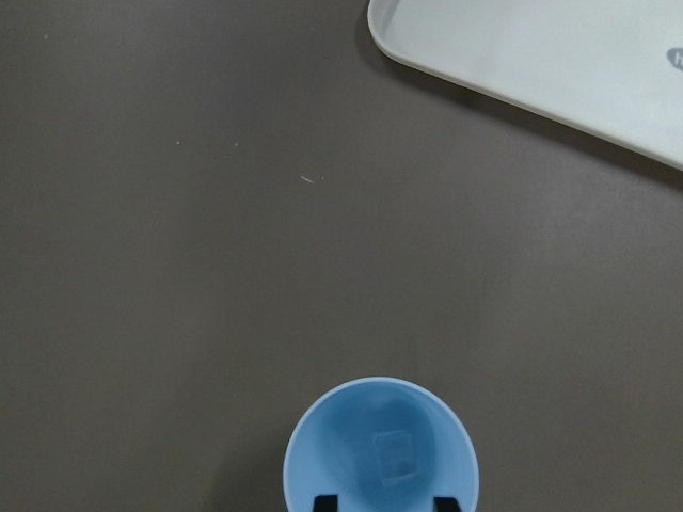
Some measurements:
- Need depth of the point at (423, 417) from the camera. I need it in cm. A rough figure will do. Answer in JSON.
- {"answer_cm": 26}
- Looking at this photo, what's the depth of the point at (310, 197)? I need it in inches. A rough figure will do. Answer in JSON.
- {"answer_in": 12}
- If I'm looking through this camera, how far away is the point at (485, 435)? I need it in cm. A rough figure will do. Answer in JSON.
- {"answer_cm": 27}
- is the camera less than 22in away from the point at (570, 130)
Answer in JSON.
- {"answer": true}
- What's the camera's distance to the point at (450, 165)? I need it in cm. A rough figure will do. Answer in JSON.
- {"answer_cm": 31}
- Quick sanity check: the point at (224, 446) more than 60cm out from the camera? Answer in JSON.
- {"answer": false}
